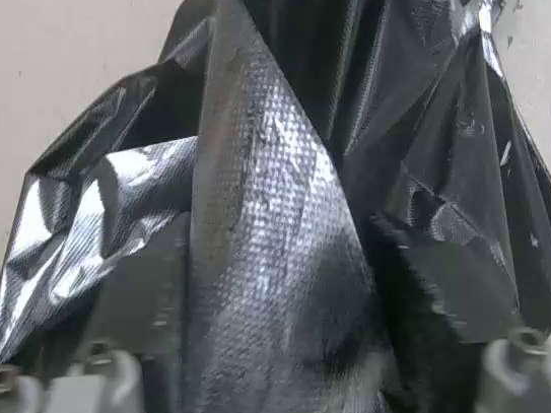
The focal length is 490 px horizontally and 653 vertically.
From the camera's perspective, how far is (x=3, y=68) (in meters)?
0.487

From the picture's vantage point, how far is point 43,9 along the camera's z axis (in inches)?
18.37

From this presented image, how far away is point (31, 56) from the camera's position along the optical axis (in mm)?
473

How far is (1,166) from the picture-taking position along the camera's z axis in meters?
0.491

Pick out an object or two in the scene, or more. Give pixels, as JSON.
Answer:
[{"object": "trash bag", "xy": [281, 211]}]

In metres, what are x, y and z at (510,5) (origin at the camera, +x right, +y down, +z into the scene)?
(0.148, -0.095, 0.328)

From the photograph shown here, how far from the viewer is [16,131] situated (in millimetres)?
482

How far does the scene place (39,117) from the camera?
47.1 centimetres

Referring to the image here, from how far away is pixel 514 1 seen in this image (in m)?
0.327

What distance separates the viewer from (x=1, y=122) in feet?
1.609
